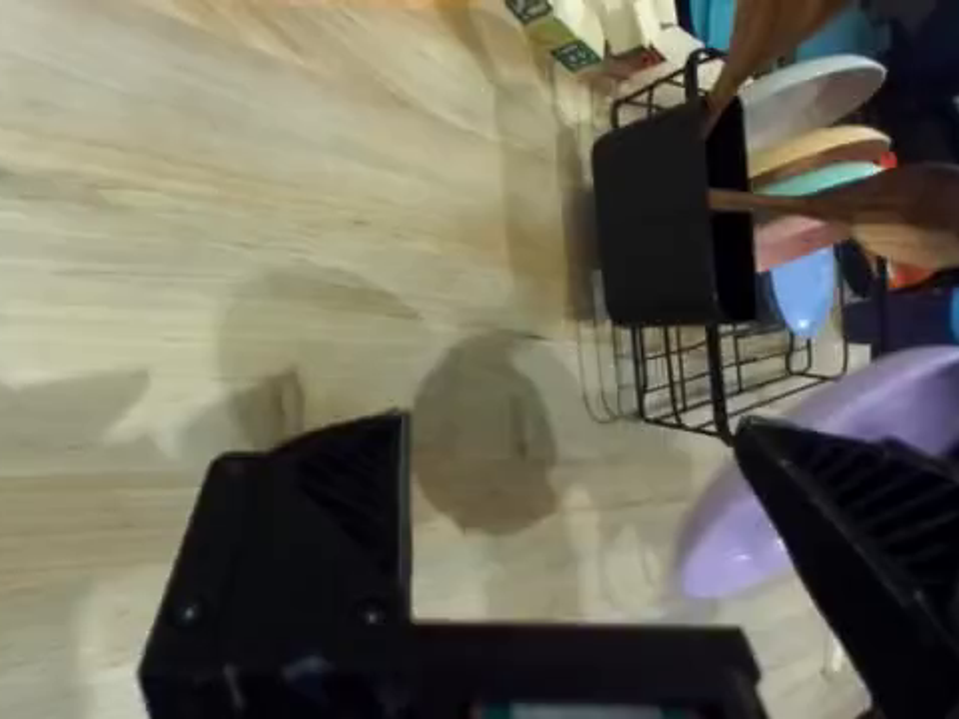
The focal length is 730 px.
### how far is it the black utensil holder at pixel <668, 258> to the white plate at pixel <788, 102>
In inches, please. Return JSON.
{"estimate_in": 7.3}

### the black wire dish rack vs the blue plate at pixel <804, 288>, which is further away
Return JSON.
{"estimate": "blue plate"}

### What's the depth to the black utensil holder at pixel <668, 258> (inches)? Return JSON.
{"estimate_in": 19.5}

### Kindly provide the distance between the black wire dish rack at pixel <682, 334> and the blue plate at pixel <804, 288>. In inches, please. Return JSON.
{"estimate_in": 9.1}

